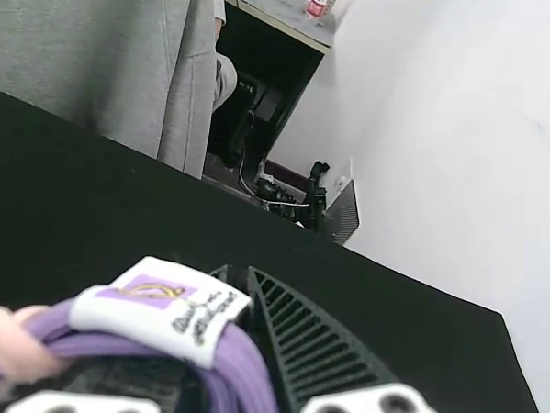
Q: Depth estimate for the purple fabric at <239, 365>, please.
a) 22.1 cm
b) 13.8 cm
c) 8.6 cm
d) 35.5 cm
A: c) 8.6 cm
Q: Compute the depth of point <380, 327> in camera coordinates.
a) 96.5 cm
b) 28.1 cm
c) 52.1 cm
A: c) 52.1 cm
Q: Judge whether point <337, 53> lies more than 80 cm away from the camera.
a) No
b) Yes
A: b) Yes
Q: Find the real distance, not the image one, between the purple fabric at <239, 365> and point <380, 327>.
a) 47.1 cm
b) 28.9 cm
c) 17.7 cm
d) 76.9 cm
A: a) 47.1 cm
Q: farther from camera: point <49, 245> than point <367, 167>?
a) No
b) Yes
A: a) No
Q: How far is point <337, 53> located from point <519, 295>?
a) 433.7 cm
b) 127.6 cm
c) 235.3 cm
A: b) 127.6 cm
